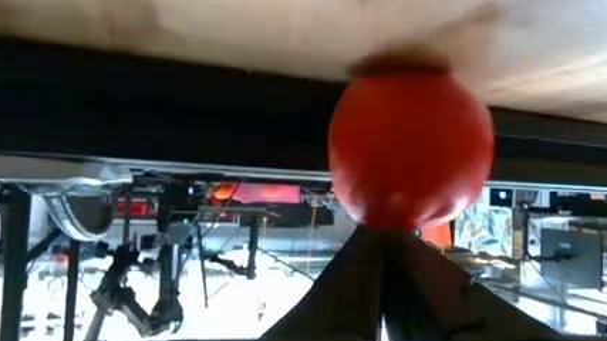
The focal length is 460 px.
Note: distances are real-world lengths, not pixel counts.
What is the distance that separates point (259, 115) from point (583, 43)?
6.7 cm

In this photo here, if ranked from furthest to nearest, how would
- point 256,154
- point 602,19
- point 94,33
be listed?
point 256,154 → point 94,33 → point 602,19

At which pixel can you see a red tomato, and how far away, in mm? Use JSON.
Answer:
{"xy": [410, 145], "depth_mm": 81}

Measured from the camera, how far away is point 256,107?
10.7cm

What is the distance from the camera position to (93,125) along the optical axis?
9.7cm

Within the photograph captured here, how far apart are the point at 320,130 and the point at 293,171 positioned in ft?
0.04

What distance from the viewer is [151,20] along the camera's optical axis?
0.225 feet

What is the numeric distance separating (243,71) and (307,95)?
0.055 feet

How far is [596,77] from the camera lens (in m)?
0.08

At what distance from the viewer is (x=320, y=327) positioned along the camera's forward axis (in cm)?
6.1

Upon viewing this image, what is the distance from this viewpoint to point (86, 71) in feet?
0.30

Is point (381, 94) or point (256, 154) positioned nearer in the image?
point (381, 94)

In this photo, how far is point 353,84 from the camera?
91 mm

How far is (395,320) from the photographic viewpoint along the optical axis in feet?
0.28

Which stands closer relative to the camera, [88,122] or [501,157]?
[88,122]

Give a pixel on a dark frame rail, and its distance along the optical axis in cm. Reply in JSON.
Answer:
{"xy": [164, 93], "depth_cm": 9.9}

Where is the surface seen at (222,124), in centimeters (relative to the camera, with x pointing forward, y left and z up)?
(10.6, 1.8, 1.0)

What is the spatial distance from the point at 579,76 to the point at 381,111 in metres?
0.04

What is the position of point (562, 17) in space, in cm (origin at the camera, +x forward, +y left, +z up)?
(5.7, -3.4, 2.0)
